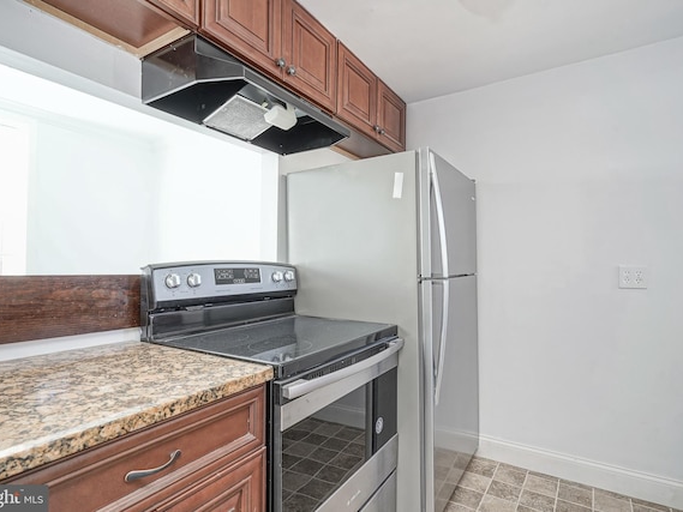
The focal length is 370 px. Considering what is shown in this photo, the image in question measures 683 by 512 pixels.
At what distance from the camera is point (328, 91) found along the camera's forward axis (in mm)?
1743

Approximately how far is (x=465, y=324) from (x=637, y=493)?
1184mm

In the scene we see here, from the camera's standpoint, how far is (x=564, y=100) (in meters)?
2.11

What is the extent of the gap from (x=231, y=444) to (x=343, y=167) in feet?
4.24

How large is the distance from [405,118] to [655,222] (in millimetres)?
1593

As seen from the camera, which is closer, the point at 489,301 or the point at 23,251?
the point at 23,251

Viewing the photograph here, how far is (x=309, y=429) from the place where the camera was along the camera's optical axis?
1.10 meters

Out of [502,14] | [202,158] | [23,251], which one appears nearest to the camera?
[23,251]

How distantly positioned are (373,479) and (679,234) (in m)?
1.87

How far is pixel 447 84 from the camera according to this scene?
2.33 metres

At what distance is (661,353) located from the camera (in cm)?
185

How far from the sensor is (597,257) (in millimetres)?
2005

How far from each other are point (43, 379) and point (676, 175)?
2.65 metres

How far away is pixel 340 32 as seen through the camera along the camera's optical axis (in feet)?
5.88

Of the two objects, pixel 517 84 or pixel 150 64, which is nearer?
pixel 150 64

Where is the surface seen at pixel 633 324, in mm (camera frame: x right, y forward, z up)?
(1526, 1917, -357)

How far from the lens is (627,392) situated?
1.92 m

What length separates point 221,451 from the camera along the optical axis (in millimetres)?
881

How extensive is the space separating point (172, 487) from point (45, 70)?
1.26m

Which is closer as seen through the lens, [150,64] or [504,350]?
[150,64]

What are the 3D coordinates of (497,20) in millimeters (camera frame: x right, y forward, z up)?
(718, 1697, 1080)

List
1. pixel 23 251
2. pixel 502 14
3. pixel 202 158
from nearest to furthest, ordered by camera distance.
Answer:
pixel 23 251 → pixel 502 14 → pixel 202 158

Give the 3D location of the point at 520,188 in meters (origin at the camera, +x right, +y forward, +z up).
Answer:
(1.08, 2.22, 0.40)
